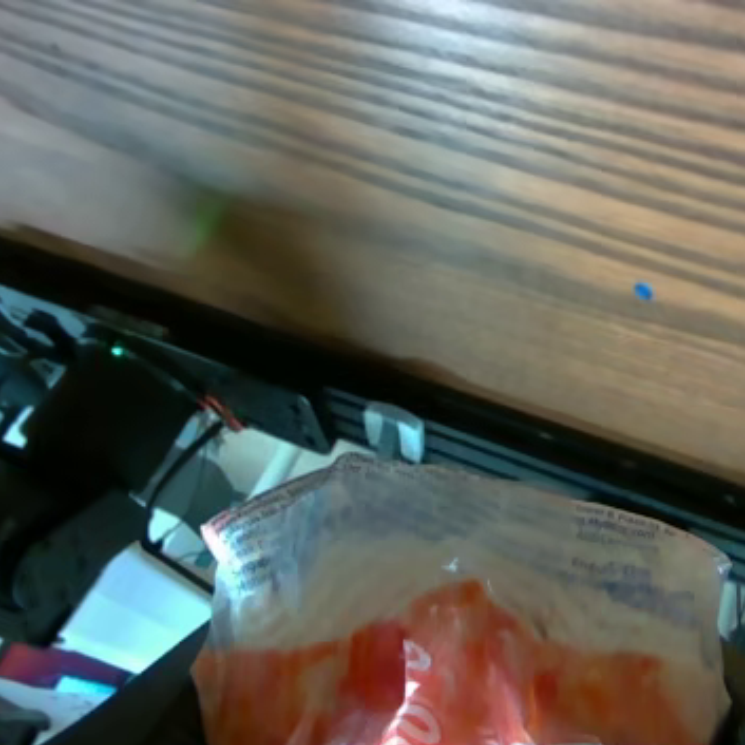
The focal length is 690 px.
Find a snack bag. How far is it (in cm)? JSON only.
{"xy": [465, 613], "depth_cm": 7.0}
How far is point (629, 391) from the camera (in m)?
0.253
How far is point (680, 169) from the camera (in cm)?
16.5
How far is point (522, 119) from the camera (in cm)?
17.0
